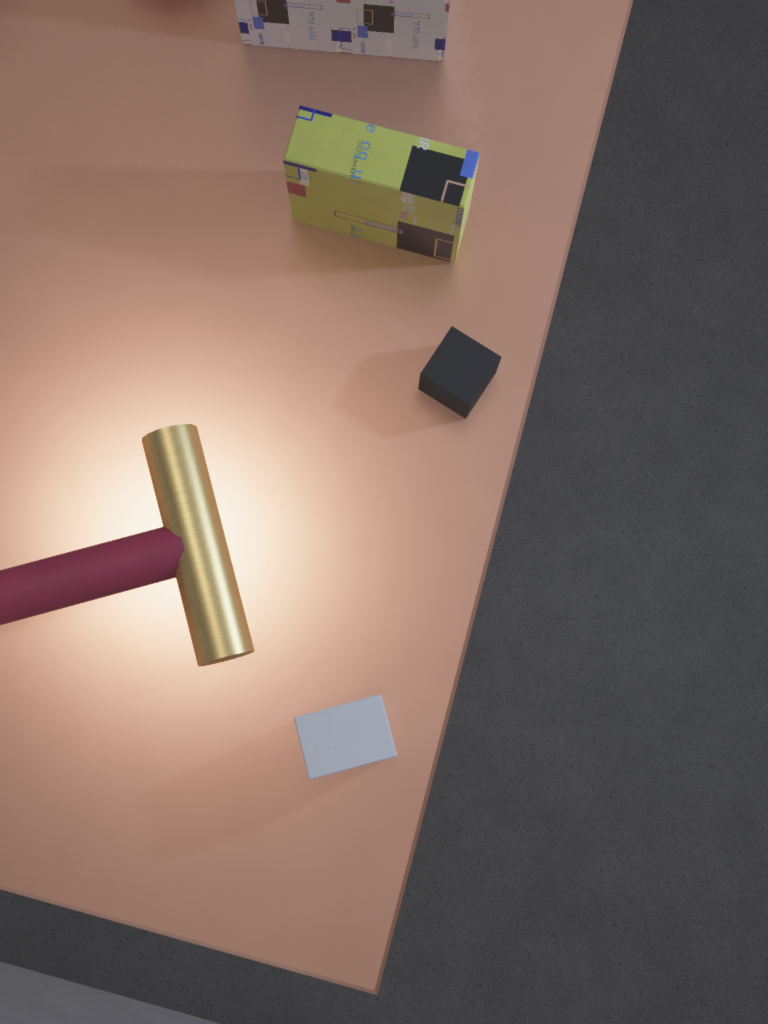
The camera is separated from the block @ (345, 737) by 0.547 metres.
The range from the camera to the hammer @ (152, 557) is 0.575 metres.
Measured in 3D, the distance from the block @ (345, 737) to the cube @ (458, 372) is 0.176 metres.
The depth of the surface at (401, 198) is 0.566 metres.
